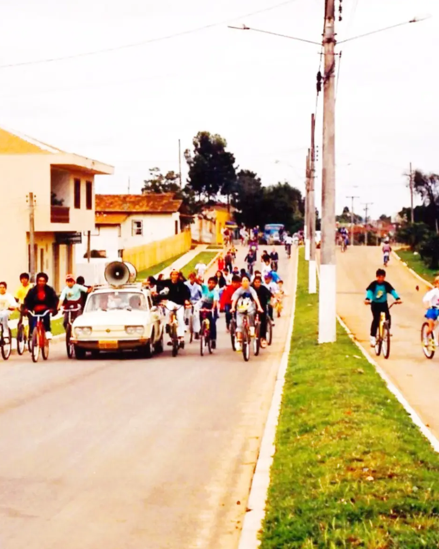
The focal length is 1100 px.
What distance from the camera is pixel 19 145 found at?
55.4 metres

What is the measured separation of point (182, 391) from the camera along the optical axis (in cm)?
1673

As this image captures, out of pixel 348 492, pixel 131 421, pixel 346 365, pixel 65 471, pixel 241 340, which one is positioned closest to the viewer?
pixel 348 492

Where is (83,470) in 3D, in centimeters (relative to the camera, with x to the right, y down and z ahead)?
(-123, 177, 995)

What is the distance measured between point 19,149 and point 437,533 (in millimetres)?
50128

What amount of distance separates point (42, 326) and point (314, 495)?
15.3 meters

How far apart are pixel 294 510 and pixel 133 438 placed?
4495 mm

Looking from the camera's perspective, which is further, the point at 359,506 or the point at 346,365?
the point at 346,365

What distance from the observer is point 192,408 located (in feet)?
47.8

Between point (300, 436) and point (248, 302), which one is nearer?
point (300, 436)

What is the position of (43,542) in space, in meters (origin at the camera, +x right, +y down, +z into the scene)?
(-1.17, 1.77, 7.28)

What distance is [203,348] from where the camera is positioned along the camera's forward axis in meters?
25.3

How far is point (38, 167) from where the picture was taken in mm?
53291

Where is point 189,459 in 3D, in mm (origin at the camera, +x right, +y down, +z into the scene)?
(-294, 1803, 10754)

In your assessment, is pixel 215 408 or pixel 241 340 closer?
pixel 215 408

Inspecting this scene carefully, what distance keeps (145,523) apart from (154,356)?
16513mm

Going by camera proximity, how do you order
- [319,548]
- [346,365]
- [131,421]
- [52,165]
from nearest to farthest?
[319,548] → [131,421] → [346,365] → [52,165]

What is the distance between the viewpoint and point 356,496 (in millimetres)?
7876

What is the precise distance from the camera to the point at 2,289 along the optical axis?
75.2ft

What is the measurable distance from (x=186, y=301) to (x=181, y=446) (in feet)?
43.8

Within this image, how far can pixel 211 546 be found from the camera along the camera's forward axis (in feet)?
24.2

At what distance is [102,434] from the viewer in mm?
12129

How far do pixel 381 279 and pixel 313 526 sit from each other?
15609 mm
